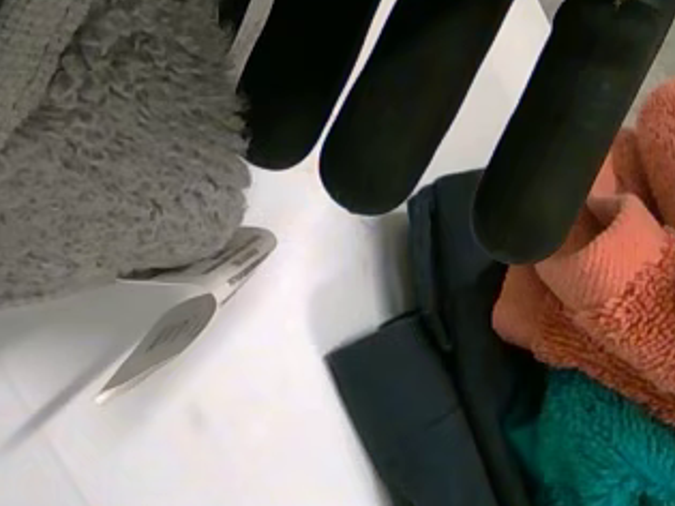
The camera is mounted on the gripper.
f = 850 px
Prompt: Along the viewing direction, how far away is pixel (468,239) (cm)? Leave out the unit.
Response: 27.3

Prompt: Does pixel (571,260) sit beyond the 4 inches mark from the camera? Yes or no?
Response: yes

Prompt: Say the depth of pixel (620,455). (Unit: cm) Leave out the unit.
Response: 23.1

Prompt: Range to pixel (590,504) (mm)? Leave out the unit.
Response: 238

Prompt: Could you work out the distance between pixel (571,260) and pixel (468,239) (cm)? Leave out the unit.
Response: 5.3

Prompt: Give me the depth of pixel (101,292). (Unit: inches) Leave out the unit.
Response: 7.6

